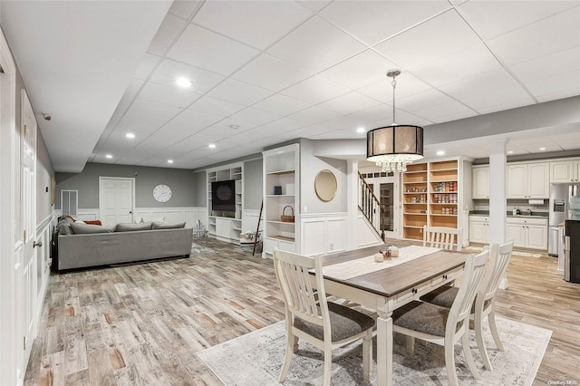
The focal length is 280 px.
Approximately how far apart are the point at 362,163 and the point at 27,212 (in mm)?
7520

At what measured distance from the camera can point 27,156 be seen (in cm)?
250

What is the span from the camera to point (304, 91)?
3.07 m

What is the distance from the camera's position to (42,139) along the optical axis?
4.07 metres

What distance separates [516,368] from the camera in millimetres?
2219

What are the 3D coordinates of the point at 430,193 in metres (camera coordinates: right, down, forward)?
(3.90, 0.01, 7.92)

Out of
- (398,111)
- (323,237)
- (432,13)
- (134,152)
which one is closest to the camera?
(432,13)

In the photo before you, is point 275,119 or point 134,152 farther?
point 134,152

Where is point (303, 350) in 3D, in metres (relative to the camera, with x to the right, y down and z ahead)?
(0.11, 1.37, 2.49)

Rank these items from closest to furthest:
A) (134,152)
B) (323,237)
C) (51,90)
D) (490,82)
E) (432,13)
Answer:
(432,13) → (51,90) → (490,82) → (323,237) → (134,152)

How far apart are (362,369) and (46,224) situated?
514 cm

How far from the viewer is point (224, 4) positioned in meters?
1.71

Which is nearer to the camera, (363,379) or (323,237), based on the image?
(363,379)

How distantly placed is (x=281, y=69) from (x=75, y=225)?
4.86 metres

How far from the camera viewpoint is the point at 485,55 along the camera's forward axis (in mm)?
2307

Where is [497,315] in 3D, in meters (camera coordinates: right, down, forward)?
(2.36, 1.39, 3.22)

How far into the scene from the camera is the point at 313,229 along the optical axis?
5.62 m

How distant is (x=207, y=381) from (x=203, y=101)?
9.28 feet

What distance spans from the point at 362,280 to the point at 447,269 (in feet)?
2.85

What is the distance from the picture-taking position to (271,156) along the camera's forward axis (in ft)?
20.8

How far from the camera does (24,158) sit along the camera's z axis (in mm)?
2205

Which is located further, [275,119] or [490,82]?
[275,119]

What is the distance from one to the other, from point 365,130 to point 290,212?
2.58 m
